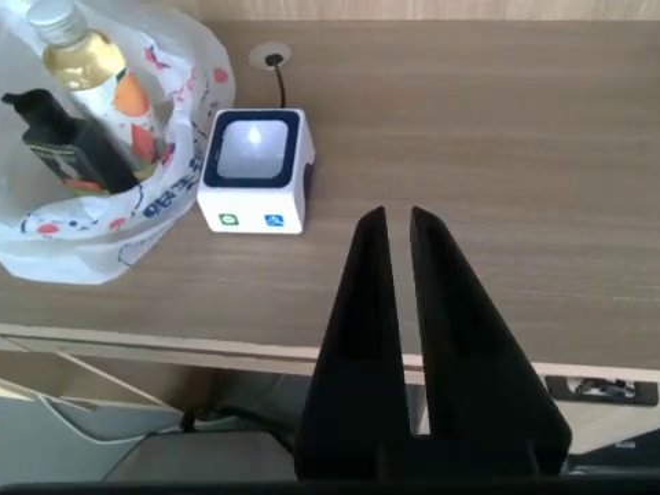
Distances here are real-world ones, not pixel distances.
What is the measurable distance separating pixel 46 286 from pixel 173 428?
0.729 meters

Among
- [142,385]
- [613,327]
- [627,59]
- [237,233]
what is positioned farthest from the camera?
[142,385]

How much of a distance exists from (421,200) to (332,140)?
0.133 metres

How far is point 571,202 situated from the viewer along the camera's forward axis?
0.447 meters

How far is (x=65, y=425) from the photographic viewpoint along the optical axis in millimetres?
1098

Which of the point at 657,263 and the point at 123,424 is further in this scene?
the point at 123,424

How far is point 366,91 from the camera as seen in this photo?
566 millimetres

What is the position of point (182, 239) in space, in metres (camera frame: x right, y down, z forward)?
(-0.150, -0.008, 0.469)

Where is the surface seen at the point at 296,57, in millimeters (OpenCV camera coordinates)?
(-45, -263, 619)

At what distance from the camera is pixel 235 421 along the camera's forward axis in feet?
3.450

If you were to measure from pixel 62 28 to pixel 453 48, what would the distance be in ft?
1.491

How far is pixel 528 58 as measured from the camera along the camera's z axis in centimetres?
57.5

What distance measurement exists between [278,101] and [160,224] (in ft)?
0.730

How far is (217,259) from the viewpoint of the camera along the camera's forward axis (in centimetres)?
45.3

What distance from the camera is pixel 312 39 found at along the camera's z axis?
638 millimetres

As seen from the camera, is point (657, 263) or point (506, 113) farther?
point (506, 113)

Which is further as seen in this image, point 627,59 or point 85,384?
point 85,384

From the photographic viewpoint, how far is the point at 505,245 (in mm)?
430

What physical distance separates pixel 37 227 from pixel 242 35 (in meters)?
0.428

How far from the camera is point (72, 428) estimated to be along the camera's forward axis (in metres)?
1.091

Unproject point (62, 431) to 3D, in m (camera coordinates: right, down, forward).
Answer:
(-0.627, 0.432, 1.093)

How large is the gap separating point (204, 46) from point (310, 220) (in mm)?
241

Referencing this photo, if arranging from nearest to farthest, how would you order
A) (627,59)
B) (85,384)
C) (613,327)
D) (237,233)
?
(613,327) < (237,233) < (627,59) < (85,384)
